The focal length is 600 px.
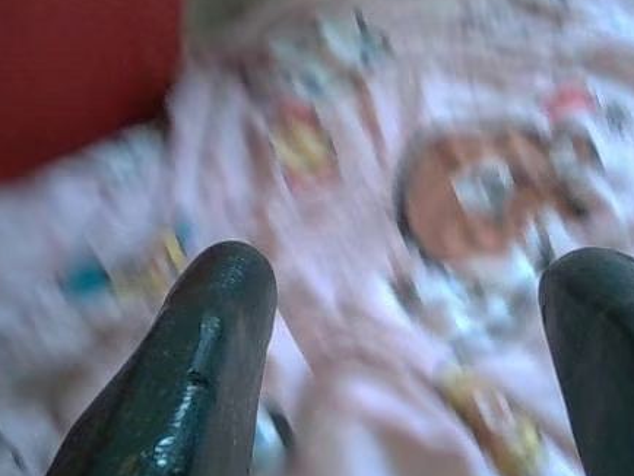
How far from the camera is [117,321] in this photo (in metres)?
0.421

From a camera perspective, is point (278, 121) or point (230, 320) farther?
point (278, 121)

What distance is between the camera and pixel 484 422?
1.095 ft

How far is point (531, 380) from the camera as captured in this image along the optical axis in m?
0.368

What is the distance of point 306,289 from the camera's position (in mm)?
476

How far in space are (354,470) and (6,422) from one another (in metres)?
0.223

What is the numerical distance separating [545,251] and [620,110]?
22.6 centimetres

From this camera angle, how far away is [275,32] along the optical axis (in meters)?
0.793

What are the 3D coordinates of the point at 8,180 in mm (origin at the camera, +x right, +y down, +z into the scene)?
(-272, -50, 545)

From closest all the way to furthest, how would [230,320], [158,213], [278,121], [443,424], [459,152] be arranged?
[230,320] → [443,424] → [158,213] → [459,152] → [278,121]

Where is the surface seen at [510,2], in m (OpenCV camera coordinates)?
(0.254, -0.310, 0.763)

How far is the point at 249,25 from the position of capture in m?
0.824

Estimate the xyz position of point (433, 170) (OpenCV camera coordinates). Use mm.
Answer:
(110, -63, 555)

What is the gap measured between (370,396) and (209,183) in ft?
0.931

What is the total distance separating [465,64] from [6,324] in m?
0.530

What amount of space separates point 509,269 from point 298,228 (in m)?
0.186

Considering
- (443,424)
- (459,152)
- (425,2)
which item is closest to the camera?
(443,424)

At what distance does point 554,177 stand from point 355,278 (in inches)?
8.04

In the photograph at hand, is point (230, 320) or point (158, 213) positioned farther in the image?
point (158, 213)

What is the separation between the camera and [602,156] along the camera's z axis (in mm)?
523

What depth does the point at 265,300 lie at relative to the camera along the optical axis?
0.102m

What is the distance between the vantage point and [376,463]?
321 millimetres
